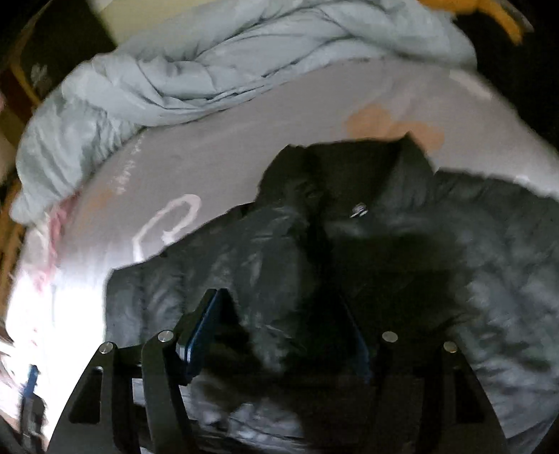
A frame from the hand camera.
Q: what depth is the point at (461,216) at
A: 13.4 centimetres.
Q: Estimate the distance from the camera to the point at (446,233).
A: 13.4 centimetres.
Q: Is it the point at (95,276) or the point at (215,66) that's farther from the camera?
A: The point at (215,66).
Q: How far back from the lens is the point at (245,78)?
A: 33.4 centimetres.
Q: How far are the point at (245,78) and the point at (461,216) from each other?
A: 39.4 centimetres.
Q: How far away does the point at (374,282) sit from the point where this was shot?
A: 13.6 centimetres.
